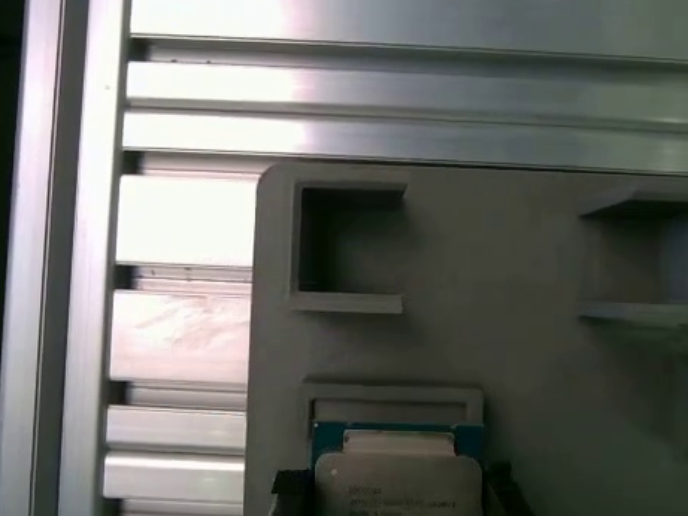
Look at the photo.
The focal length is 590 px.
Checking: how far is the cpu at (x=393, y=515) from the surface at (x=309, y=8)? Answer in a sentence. It's about 166 mm.
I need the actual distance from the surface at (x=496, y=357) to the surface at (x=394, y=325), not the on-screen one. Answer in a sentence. The distance is about 35 mm.
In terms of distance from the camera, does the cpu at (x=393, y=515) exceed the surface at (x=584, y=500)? no
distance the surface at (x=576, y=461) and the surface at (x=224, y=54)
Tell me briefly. Best guess: 184 mm.
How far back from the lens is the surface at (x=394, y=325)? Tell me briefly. Approximately 196 mm.
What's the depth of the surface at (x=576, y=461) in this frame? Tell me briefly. 192 mm, roughly.
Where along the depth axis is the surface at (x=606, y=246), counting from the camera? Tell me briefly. Looks like 195 mm.
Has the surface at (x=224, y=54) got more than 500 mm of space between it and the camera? no
